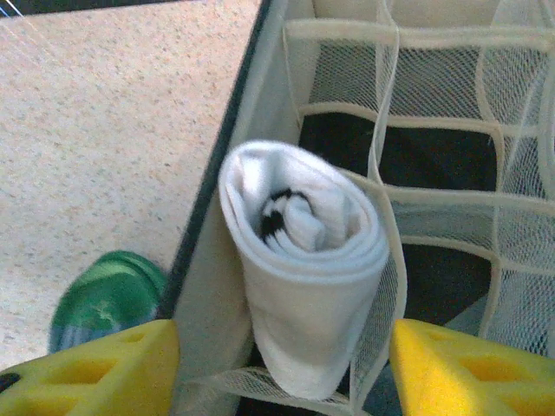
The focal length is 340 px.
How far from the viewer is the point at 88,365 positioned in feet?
0.23

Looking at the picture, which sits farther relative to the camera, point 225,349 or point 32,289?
point 32,289

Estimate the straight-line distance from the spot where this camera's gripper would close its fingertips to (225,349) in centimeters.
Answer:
5.2

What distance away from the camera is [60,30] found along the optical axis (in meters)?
0.35

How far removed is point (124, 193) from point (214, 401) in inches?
6.72

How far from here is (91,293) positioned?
21.0 cm

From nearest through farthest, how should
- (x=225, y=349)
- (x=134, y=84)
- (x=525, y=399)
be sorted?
(x=525, y=399) < (x=225, y=349) < (x=134, y=84)

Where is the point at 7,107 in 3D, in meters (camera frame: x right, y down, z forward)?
(-0.256, -0.098, 0.316)

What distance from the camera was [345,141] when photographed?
23.0 centimetres

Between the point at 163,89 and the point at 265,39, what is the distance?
177 millimetres

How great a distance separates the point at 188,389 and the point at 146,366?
44mm

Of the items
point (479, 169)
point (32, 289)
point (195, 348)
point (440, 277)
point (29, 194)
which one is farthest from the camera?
point (29, 194)

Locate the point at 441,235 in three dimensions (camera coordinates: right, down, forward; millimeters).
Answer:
(91, 13, 189)

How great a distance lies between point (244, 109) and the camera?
0.12 meters

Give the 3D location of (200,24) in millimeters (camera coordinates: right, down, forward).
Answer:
(-72, -172, 310)

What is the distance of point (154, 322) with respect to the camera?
0.284 feet

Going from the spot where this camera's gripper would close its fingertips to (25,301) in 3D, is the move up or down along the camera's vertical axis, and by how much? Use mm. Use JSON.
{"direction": "down", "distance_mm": 27}

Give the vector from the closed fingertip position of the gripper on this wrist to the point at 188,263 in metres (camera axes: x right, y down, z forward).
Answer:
(-0.028, -0.019, 0.006)

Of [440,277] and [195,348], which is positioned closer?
[195,348]

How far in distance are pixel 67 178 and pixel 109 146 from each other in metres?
0.04

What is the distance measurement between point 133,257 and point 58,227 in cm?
8.3

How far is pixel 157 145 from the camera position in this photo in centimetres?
26.3

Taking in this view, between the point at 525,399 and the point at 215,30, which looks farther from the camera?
the point at 215,30

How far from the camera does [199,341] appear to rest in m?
0.11

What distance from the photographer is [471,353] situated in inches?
2.79

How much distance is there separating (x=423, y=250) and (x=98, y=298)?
0.646ft

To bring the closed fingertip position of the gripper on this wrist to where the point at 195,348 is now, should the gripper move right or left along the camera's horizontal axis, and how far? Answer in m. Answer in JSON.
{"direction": "left", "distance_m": 0.029}
